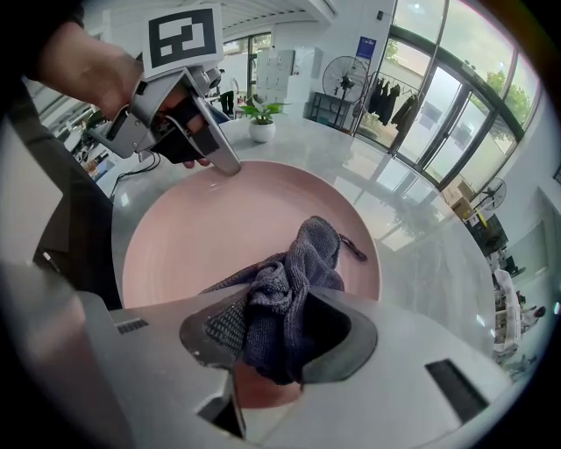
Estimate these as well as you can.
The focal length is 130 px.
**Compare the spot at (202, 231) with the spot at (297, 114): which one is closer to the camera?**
Of the spot at (202, 231) and the spot at (297, 114), the lower depth value goes to the spot at (202, 231).

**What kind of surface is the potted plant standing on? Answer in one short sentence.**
The potted plant is standing on a shiny, light grey tabletop.

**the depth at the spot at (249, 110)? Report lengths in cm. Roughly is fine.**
The spot at (249, 110) has a depth from the camera of 22 centimeters.

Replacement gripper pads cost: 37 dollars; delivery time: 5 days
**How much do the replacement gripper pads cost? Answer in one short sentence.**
The replacement gripper pads cost 37 dollars.

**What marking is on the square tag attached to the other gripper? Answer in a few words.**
Black and white fiducial marker pattern

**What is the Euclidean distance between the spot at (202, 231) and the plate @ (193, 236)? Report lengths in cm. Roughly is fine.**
Taking depth into account, the spot at (202, 231) and the plate @ (193, 236) are 1 centimeter apart.

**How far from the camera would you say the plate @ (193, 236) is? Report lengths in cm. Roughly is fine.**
The distance between the camera and the plate @ (193, 236) comes out to 13 centimeters.

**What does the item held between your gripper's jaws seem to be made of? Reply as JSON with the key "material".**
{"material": "fabric"}

